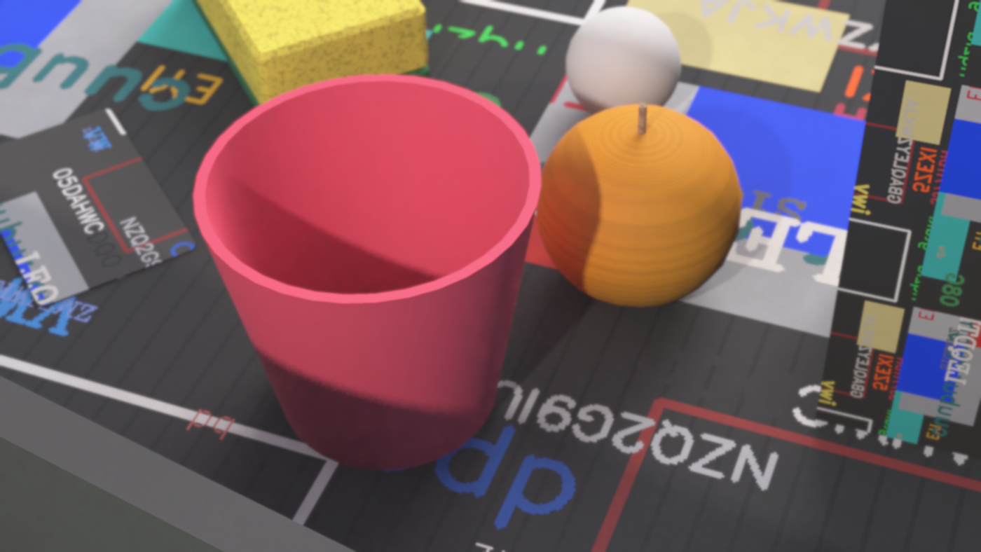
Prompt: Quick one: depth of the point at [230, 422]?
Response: 48.1cm

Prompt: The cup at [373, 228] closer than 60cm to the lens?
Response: Yep

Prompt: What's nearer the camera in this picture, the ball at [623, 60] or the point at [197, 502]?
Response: The point at [197, 502]

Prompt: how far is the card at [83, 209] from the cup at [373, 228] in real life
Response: 11.8cm

